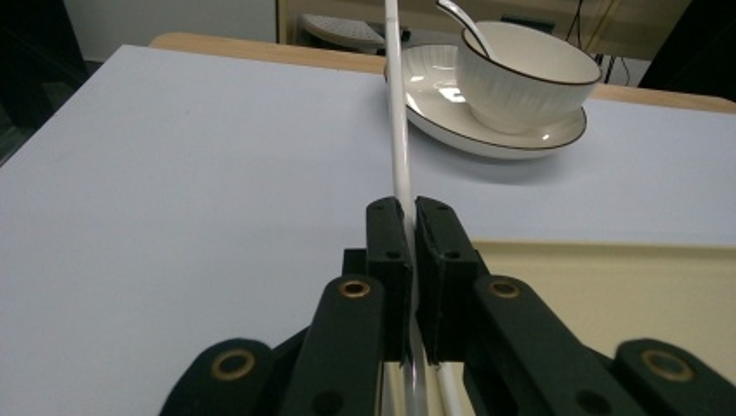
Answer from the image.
Is the horizontal gap from the white bowl at 525,91 to the right edge bigger than half the image width?
=> no
If this photo were flipped vertically, which side would the white bowl at 525,91 be on, left or right?
=> right
